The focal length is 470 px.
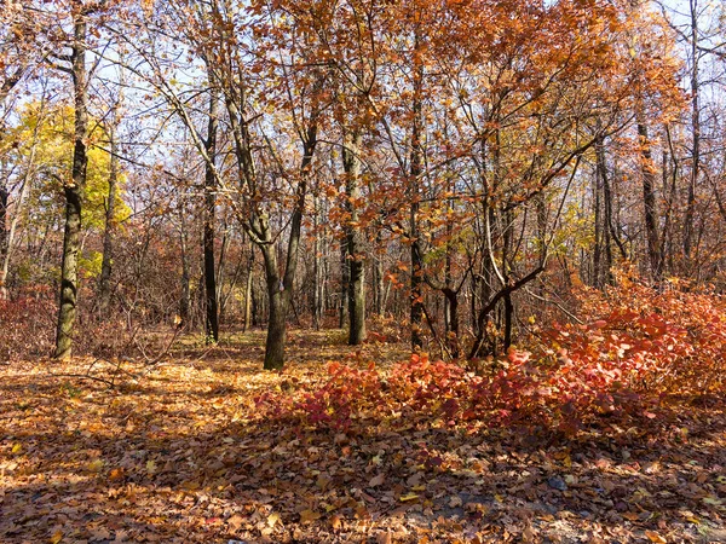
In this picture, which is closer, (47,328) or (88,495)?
(88,495)

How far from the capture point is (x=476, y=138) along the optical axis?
6523mm

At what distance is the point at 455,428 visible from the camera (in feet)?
17.0

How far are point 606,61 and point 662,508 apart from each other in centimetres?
596

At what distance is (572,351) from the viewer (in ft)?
16.9

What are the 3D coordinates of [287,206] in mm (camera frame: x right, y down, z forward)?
(-1374, -1198, 8453)

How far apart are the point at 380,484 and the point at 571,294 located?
28.6 ft

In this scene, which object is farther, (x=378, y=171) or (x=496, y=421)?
(x=378, y=171)

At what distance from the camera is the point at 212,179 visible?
41.7 ft

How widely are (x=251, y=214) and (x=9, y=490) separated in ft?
17.7

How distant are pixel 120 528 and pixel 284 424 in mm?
2208

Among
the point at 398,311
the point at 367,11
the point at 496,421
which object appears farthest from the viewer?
the point at 398,311

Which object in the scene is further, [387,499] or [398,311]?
[398,311]

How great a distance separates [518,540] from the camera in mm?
3418

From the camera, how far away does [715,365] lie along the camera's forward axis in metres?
6.25

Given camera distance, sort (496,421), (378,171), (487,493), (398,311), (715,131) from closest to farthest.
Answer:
1. (487,493)
2. (496,421)
3. (378,171)
4. (715,131)
5. (398,311)

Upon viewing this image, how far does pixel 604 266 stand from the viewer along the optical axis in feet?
63.2

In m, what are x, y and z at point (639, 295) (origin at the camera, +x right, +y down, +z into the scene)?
(5.33, 0.46, 8.98)

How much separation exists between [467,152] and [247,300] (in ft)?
55.8

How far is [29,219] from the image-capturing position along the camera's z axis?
20047 mm

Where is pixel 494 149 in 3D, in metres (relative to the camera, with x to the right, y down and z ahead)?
(1.87, -1.75, 6.61)

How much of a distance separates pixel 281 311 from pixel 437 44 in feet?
17.9

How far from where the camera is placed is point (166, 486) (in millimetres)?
4445
